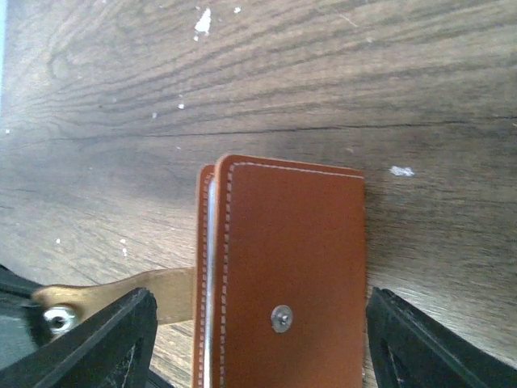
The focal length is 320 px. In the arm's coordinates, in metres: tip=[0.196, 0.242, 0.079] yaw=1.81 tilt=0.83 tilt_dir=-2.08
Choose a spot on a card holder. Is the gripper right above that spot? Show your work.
Card holder: at (291, 250)
Going straight down, the gripper lands at: (296, 296)
Offset right in the image ≈ -0.002 m
Offset up in the image ≈ 0.016 m
Image right, in the arm's axes = (cos(yaw), sin(yaw)) = (cos(1.81), sin(1.81)) = (-0.237, 0.972)
Image up, in the arm's axes = (-sin(yaw), cos(yaw)) = (-0.972, -0.237)
Move = offset right × image right + offset up × image up = -0.002 × (-0.237, 0.972) + 0.016 × (-0.972, -0.237) = (-0.015, -0.006) m
New position = tip + move = (0.196, 0.242) + (-0.015, -0.006) = (0.181, 0.236) m
Length of the move = √((-0.015)² + (-0.006)²) = 0.016 m
Lined up (within 0.02 m)? 0.016 < 0.02, so yes
